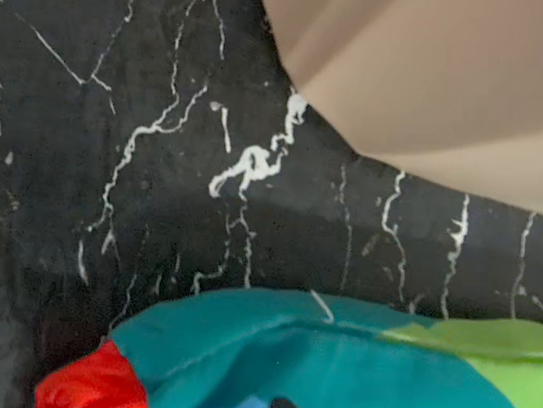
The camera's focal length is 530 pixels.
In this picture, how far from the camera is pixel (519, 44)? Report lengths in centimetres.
9 centimetres

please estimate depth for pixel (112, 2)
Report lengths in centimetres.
13 centimetres

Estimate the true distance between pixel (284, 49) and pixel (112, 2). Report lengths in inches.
2 inches

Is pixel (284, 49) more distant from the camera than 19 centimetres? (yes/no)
No

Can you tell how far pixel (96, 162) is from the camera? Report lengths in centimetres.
13 centimetres

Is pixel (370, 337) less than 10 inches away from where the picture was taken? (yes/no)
Yes

